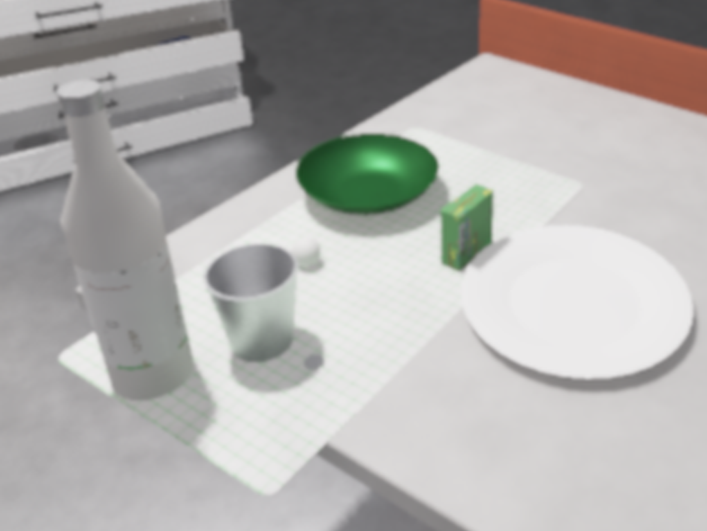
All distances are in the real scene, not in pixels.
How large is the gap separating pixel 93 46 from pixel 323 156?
1.564 meters

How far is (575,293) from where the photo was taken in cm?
86.4

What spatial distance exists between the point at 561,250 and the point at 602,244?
0.050m

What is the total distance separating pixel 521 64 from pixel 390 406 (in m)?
0.804

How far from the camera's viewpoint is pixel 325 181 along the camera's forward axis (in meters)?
1.071

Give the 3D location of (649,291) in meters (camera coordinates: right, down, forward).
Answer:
(0.325, 0.031, 0.850)

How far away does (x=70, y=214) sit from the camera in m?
0.696

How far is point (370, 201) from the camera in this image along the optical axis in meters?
1.036

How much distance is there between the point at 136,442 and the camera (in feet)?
5.203

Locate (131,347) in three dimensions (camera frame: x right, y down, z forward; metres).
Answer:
(-0.190, 0.069, 0.766)

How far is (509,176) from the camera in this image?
106.9 cm

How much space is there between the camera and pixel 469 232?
0.896 meters

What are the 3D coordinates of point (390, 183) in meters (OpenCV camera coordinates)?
(0.050, -0.109, 1.067)

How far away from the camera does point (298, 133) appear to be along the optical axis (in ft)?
8.104

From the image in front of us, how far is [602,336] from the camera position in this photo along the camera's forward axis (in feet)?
2.653

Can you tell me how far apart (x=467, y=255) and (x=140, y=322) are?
1.162 ft
